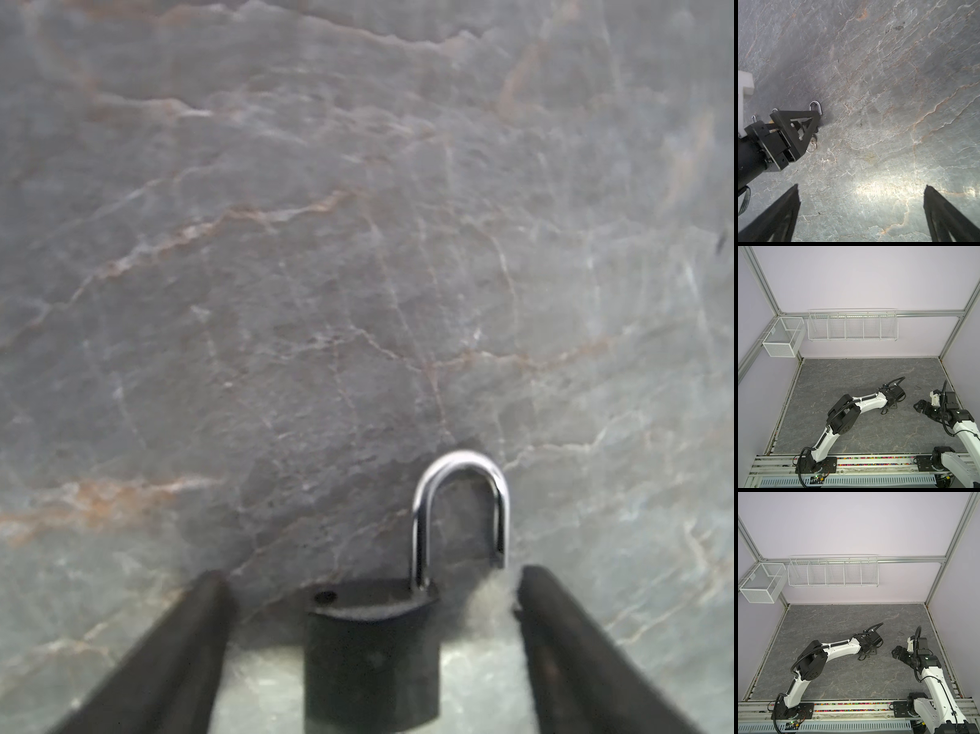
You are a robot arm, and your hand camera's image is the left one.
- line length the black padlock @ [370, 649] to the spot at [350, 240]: 9 cm
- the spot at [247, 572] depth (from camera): 10 cm
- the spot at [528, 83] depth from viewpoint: 10 cm
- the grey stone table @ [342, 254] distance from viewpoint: 10 cm
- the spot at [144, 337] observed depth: 9 cm
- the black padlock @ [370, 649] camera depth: 9 cm
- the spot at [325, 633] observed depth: 9 cm
